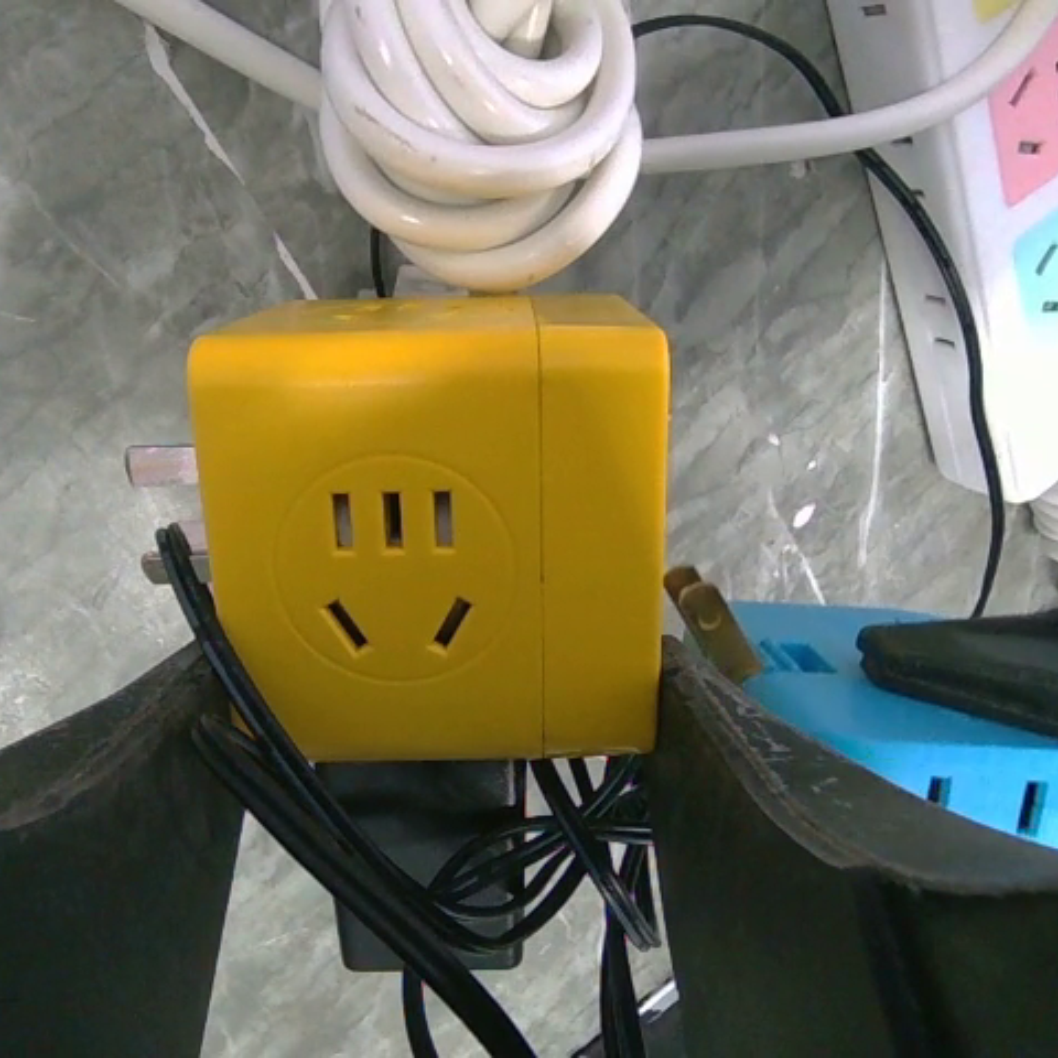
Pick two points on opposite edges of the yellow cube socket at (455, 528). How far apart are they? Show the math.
Real span: about 5.7 cm
Opposite edges: (205, 535), (661, 523)
Span in the image = sqrt((661 - 205)^2 + (535 - 523)^2) = 456 px
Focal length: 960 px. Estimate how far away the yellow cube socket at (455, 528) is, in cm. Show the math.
Depth = focal length * real span / span in the image = 960 * 5.7 / 456 = 12.0 cm
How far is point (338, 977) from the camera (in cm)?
26.7
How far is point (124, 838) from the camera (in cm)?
9.2
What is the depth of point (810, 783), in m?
0.086
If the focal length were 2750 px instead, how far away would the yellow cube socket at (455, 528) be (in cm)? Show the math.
Depth = focal length * real span / span in the image = 2750 * 5.7 / 456 = 34.4 cm
